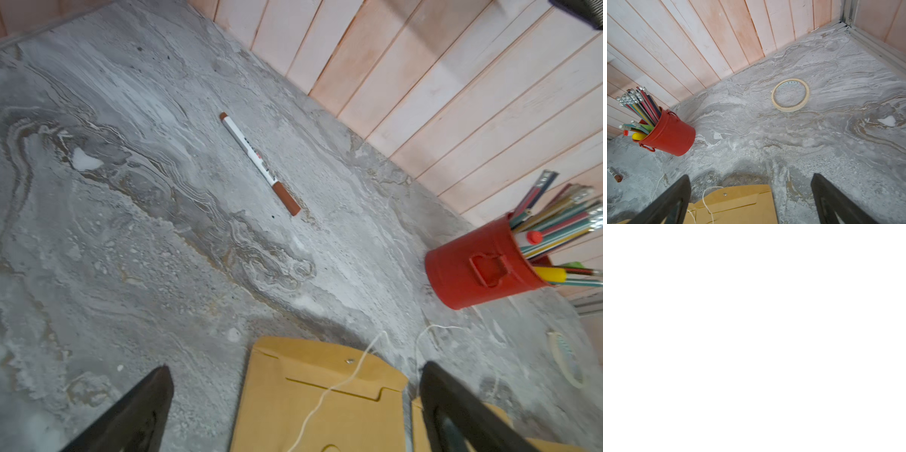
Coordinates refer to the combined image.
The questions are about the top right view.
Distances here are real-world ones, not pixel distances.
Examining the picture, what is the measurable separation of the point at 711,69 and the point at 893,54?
533 millimetres

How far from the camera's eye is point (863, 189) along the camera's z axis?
194mm

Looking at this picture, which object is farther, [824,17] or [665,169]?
[824,17]

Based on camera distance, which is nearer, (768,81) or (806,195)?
(806,195)

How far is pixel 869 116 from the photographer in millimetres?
238

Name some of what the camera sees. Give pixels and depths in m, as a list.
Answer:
- tape roll (789, 109): 0.306 m

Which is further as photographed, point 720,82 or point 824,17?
point 720,82

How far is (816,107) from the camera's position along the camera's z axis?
287 mm

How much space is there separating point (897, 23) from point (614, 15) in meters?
0.733

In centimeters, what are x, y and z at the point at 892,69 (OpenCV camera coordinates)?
(28.4, -8.4, 27.0)

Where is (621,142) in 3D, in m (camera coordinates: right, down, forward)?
(-0.656, 0.137, 0.589)

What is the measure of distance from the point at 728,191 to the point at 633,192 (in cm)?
36.7

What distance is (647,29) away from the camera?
37.2 cm

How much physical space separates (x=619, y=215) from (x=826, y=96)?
2.145 ft

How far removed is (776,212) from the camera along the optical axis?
219mm

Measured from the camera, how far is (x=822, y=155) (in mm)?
236

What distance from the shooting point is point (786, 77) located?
1.220ft

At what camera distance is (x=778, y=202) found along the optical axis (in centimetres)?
22.5
